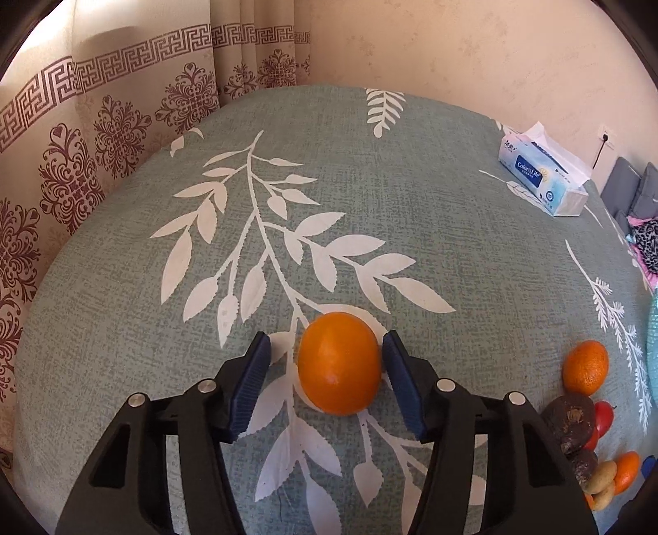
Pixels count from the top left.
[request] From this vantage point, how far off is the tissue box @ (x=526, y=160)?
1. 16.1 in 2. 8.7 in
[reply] 2
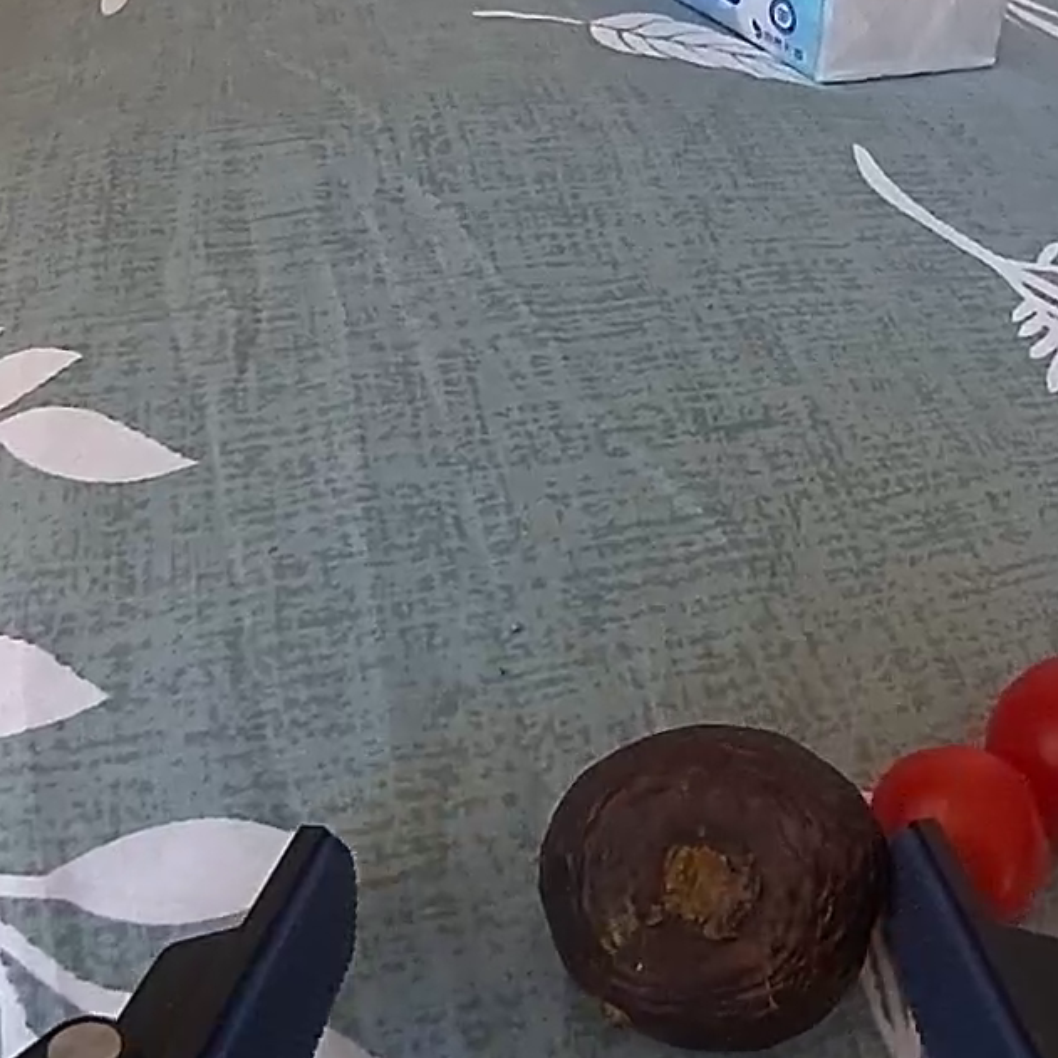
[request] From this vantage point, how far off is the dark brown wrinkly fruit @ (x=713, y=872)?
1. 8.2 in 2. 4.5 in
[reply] 2
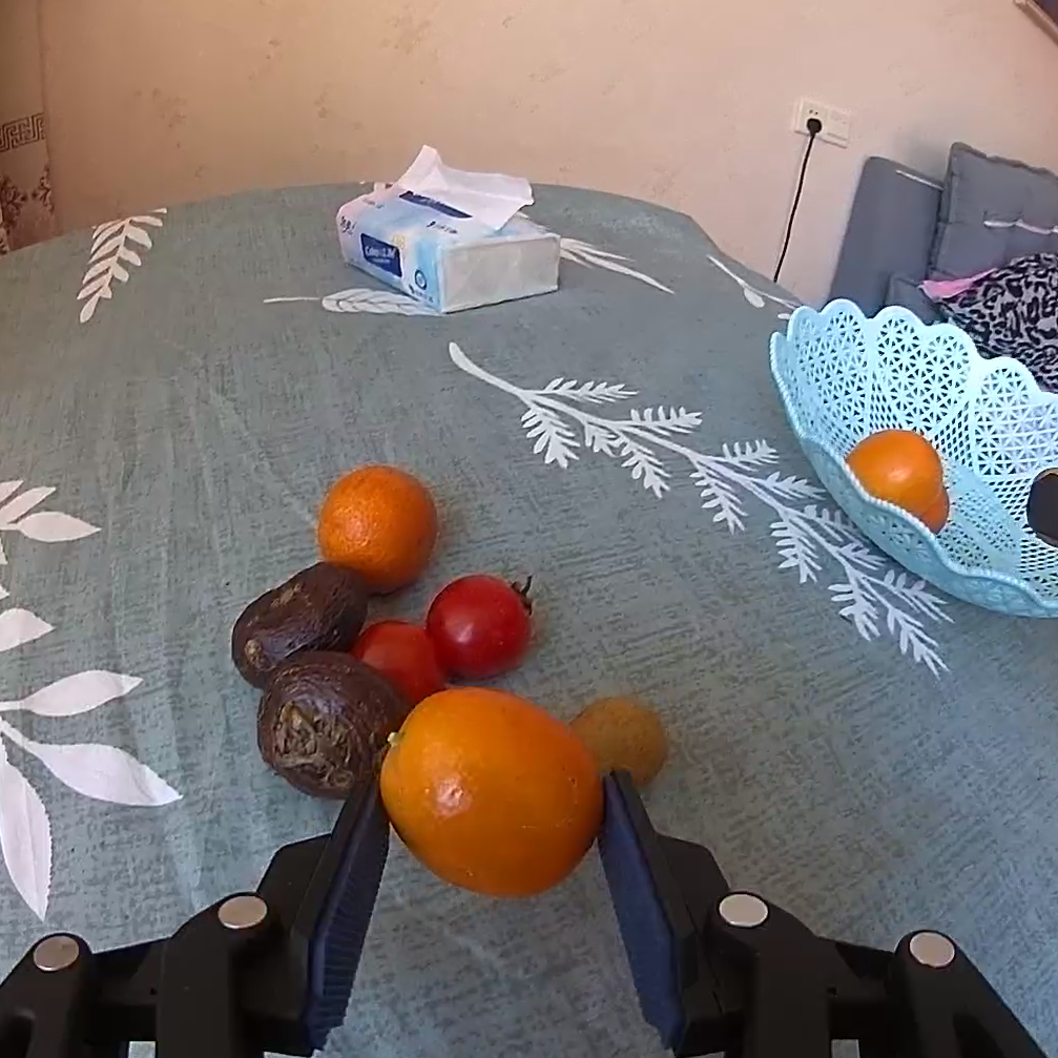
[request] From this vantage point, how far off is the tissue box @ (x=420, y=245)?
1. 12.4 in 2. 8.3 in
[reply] 1
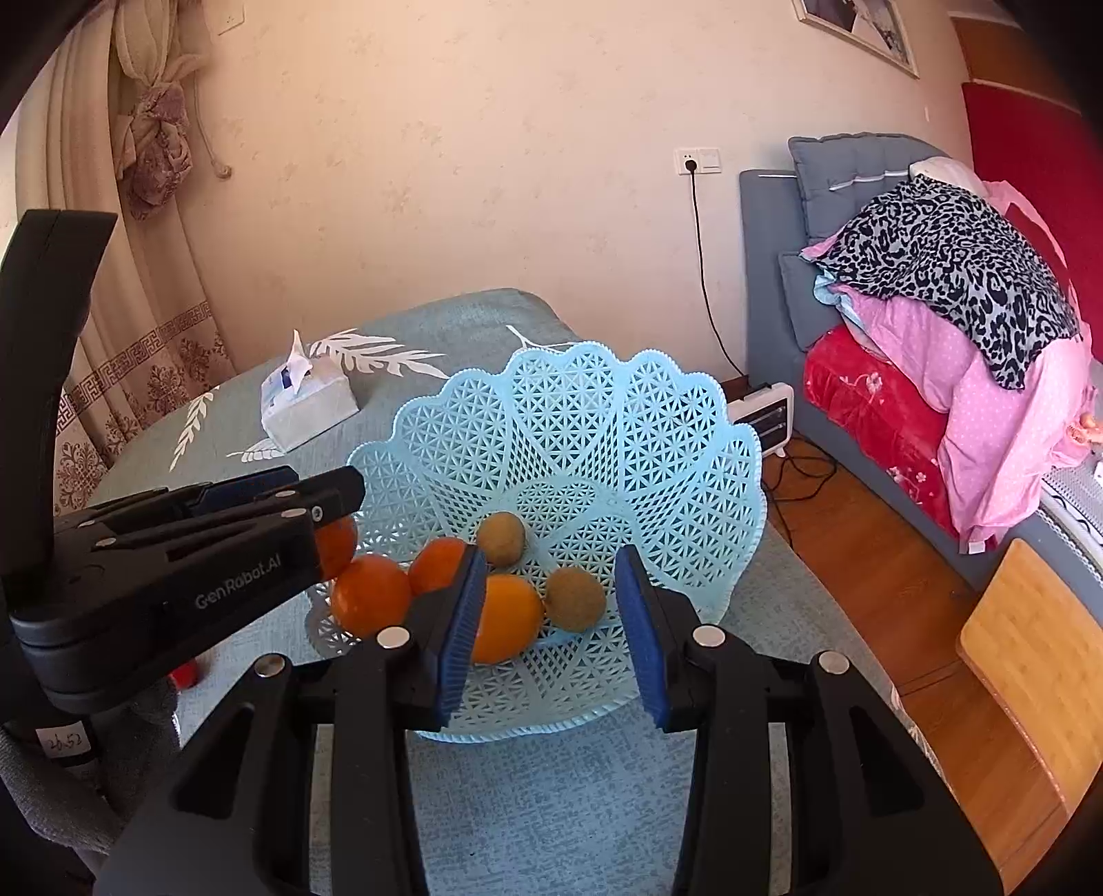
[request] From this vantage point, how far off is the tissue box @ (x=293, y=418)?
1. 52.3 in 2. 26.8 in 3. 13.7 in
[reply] 3
